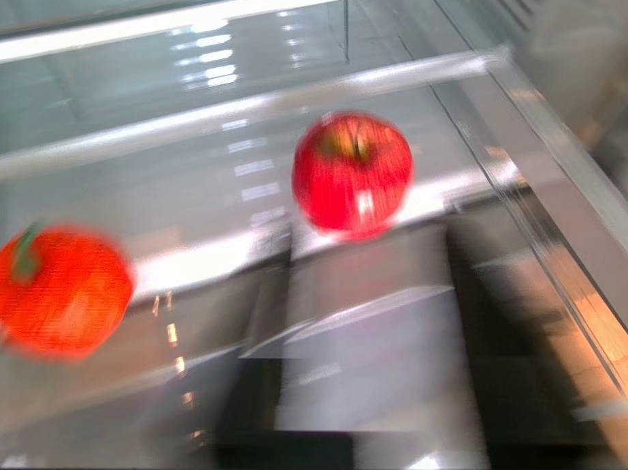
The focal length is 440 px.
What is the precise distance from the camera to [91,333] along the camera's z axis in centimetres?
27.0

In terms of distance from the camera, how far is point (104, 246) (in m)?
0.28

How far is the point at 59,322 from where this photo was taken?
0.842 ft

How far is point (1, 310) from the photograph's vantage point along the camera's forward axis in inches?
9.87

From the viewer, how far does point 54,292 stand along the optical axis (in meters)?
0.26

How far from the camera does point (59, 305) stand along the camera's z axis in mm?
257

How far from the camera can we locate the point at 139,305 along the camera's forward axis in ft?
1.16

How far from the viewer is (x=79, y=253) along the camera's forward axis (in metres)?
0.27
